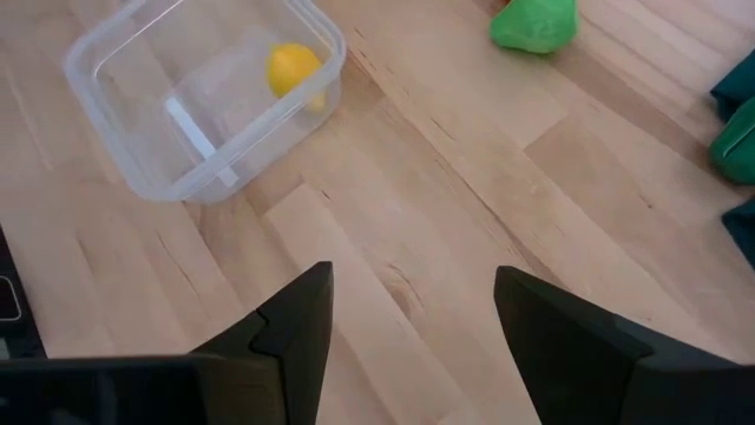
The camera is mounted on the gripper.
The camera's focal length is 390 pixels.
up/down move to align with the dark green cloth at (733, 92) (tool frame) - 1.7 in up
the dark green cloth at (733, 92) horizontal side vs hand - Right
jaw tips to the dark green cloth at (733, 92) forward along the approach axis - 6.6 in
